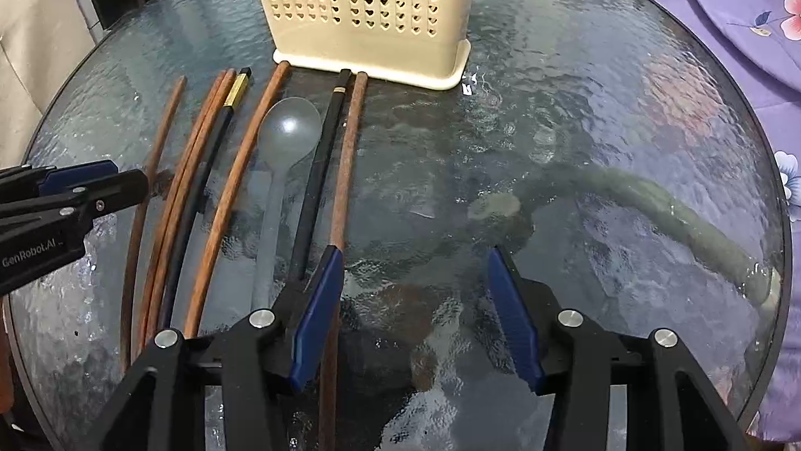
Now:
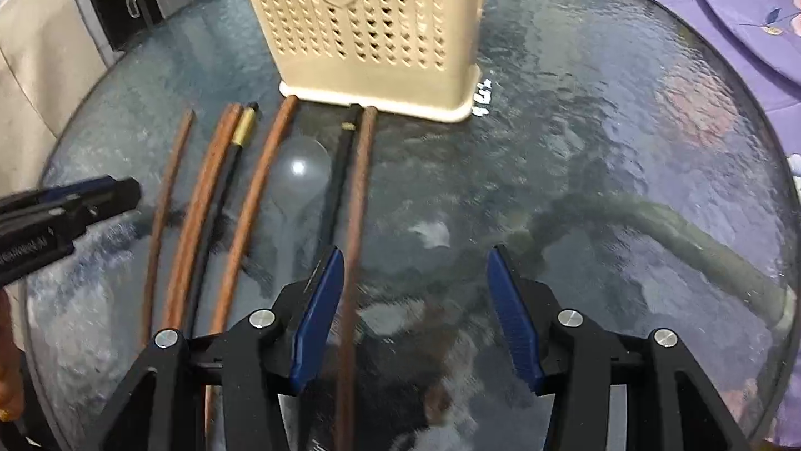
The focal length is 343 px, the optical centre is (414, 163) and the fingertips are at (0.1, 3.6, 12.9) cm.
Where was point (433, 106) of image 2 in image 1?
[423, 73]
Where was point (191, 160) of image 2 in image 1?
[182, 123]
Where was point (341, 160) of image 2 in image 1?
[332, 121]
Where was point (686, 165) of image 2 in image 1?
[671, 145]
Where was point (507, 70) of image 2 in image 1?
[497, 47]
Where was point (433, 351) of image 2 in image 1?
[419, 311]
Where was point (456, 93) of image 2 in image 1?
[446, 61]
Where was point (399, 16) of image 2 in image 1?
out of view
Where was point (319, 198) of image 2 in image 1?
[308, 157]
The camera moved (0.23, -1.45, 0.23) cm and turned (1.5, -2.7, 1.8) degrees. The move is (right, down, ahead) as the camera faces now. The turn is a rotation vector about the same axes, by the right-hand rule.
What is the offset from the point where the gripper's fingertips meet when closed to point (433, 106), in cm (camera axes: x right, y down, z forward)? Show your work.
Match in image 1: (423, 73)
Lens distortion: too large to triangulate
Depth by eye ≈ 19.7 cm
Right of the camera = (x - centre x) · depth / focal length = (433 - 414) · 19.7 / 343 = 1.1 cm
Down from the camera = (y - centre y) · depth / focal length = (106 - 163) · 19.7 / 343 = -3.3 cm
From the fingertips = (right, down, depth) - fingertips = (1.1, -3.3, 19.7) - (0.1, 3.6, 12.9) = (1.0, -6.9, 6.8) cm
Between the fingers? no
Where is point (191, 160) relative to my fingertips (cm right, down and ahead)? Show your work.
Match in image 1: (182, 123)
Lens distortion: too large to triangulate
Depth by eye ≈ 19.4 cm
Right of the camera ≈ -14.9 cm
Down from the camera ≈ -0.2 cm
From the fingertips = (right, down, depth) - fingertips = (-14.9, -0.2, 19.4) - (0.1, 3.6, 12.9) = (-15.0, -3.8, 6.5) cm
Between the fingers? no
